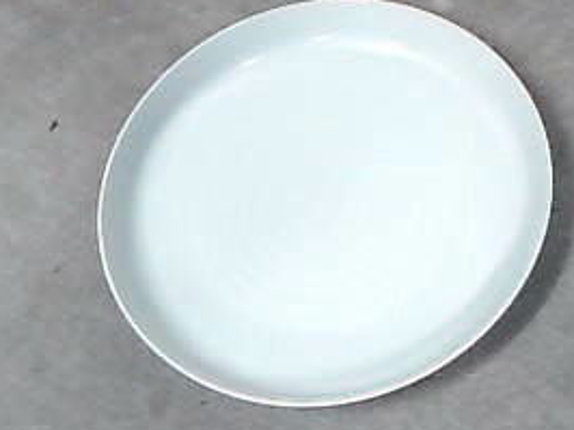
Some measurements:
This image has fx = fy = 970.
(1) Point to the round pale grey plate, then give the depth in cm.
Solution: 324,195, 40.8cm
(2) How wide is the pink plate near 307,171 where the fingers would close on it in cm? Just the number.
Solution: no pink plate in this image
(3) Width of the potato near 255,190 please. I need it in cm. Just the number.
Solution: potato not found
